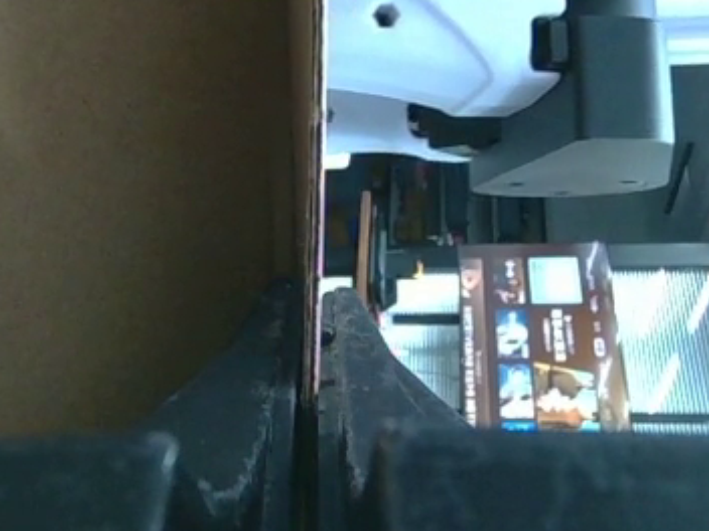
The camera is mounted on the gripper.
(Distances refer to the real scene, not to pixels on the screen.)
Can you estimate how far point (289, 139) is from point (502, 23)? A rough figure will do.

Around 78 mm

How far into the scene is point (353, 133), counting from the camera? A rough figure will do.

Around 306 mm

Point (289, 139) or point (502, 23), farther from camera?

Point (502, 23)

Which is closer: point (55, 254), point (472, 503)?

Point (472, 503)

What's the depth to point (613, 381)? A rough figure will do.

Around 4066 mm

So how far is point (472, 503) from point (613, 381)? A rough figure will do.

Around 4229 mm

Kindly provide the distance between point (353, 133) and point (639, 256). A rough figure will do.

Around 4221 mm

